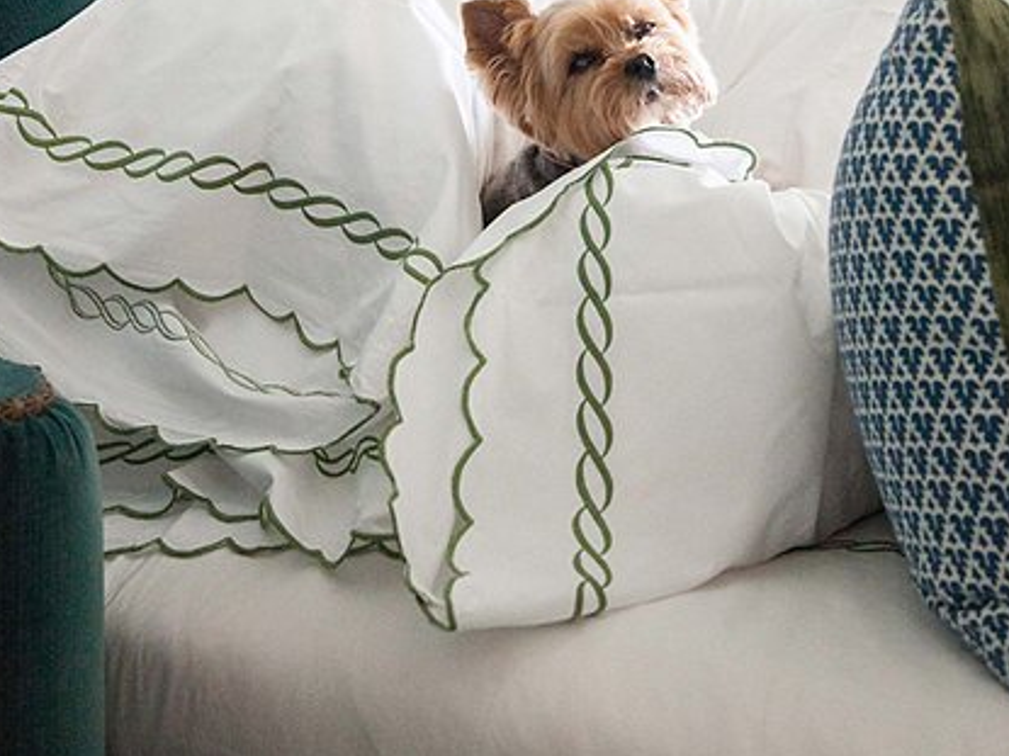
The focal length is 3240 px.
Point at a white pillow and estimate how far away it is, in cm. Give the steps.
Position in the image: (621, 392)
Edge pixels: (421, 601), (815, 198)
Span in the image = sqrt((815 - 421)**2 + (601 - 198)**2) = 564 px
Actual span ~ 42.6 cm
Distance = focal length * actual span / span in the image = 3240 * 42.6 / 564 = 244.7 cm
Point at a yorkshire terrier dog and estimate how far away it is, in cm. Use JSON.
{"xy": [587, 64], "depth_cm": 275.1}
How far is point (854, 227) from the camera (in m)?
2.394
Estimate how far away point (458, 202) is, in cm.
266.1
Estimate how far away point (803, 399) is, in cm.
248.3
